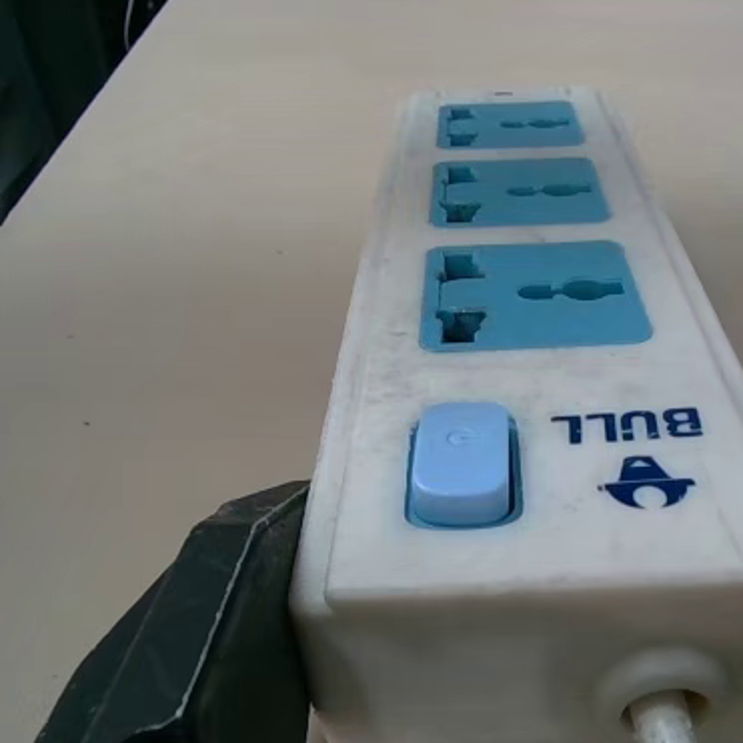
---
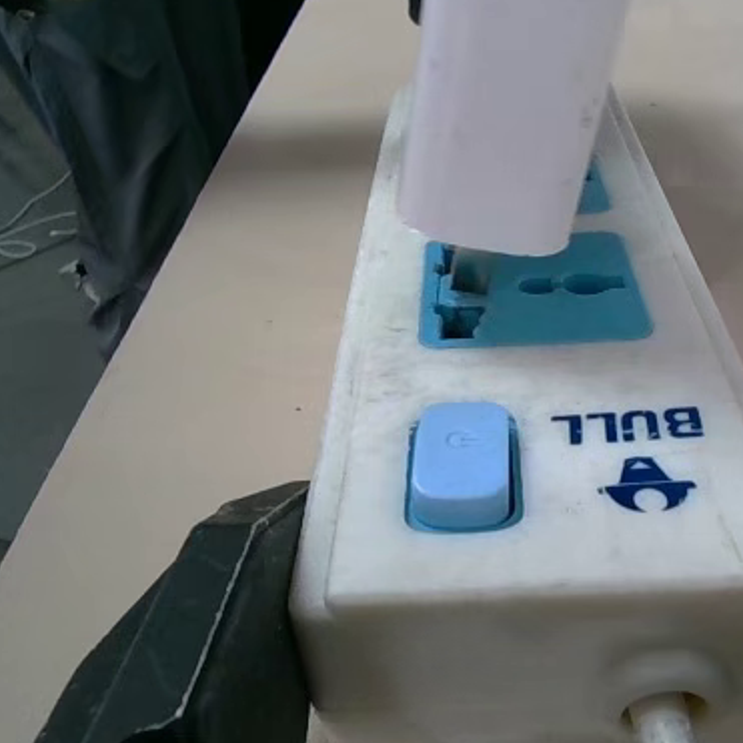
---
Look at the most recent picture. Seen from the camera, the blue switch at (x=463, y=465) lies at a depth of 8.3 cm.
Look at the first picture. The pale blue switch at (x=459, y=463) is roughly 1.1 cm across.
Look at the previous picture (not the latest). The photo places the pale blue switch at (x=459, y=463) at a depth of 8.3 cm.
